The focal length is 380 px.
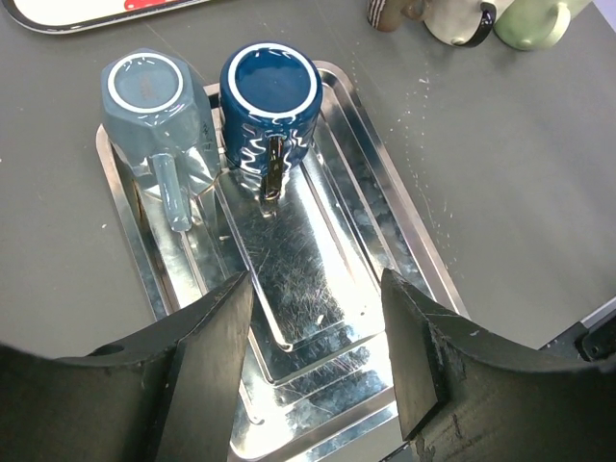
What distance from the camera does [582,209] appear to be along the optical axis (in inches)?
16.94

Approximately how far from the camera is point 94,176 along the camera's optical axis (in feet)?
1.094

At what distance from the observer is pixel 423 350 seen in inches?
3.50

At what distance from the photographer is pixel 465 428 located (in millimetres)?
65

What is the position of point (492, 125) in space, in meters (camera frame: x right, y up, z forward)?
(0.210, 0.124, 0.437)

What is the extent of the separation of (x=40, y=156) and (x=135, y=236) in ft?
0.369

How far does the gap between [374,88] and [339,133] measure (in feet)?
0.249

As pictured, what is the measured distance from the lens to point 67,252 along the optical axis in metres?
0.312

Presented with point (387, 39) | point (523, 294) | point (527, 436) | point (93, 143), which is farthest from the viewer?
point (387, 39)

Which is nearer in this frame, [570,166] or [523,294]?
[523,294]

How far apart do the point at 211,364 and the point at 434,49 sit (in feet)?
1.547

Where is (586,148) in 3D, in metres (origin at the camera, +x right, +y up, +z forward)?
(0.336, 0.102, 0.457)

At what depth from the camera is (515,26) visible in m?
0.450

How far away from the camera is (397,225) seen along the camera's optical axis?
37.8 cm

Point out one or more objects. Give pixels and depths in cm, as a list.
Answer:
- metal tray (403, 240): 37.5 cm
- dark blue mug (272, 91): 29.5 cm
- pale blue mug (154, 95): 24.6 cm

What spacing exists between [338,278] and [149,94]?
0.215 meters

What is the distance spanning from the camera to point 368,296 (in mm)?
353

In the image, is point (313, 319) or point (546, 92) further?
point (546, 92)
